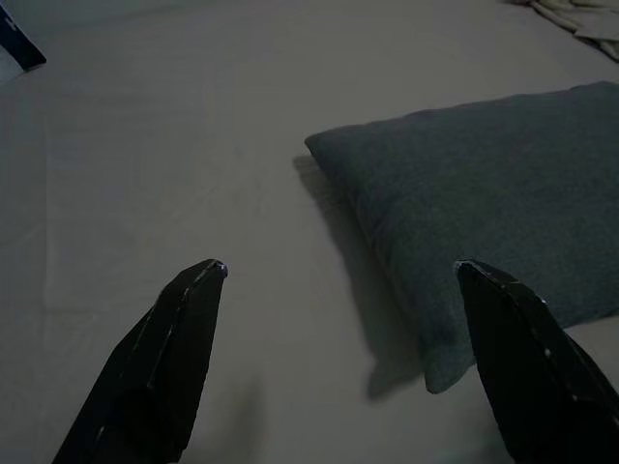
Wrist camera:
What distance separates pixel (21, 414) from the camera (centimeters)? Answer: 34.4 cm
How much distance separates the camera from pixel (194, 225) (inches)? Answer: 17.4 in
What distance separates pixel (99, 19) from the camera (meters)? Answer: 0.784 m
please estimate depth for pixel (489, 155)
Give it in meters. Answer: 0.331 m
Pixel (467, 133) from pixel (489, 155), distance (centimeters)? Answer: 3.6 cm
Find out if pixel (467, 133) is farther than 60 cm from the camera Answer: no
